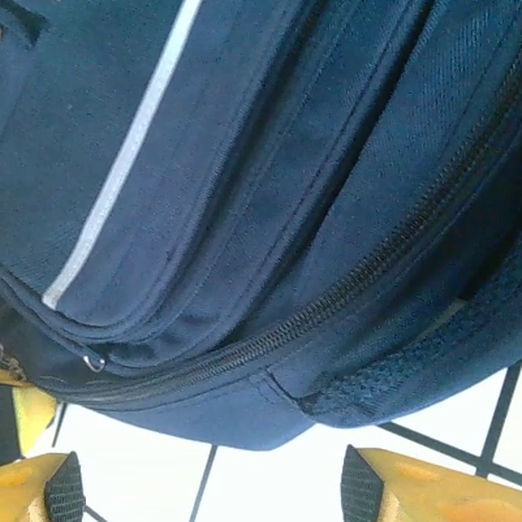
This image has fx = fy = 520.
Suppose the zipper near (456, 175) gets bumped rightward in the photo. Does that move it toward the centre? Answer: No.
From the camera's view, which way would the zipper near (456, 175) have to be slid to move it away from the gripper, right or left? Answer: Right.
